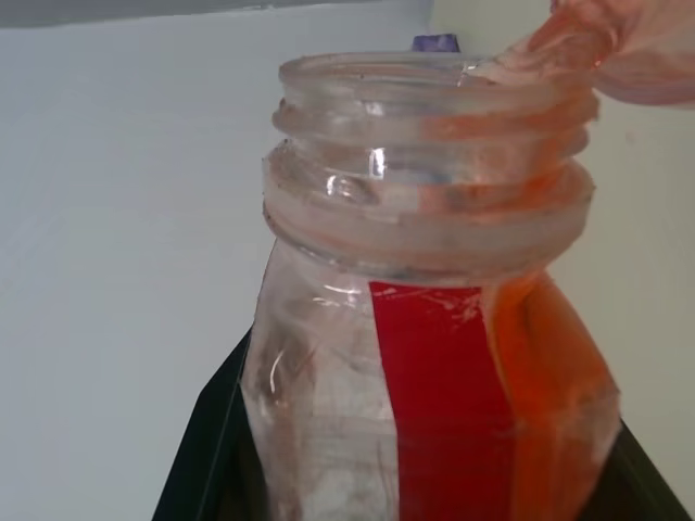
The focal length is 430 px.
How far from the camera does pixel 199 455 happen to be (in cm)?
6.0

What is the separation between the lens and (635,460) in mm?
69

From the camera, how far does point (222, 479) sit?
58 millimetres

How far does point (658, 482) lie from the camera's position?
0.213ft
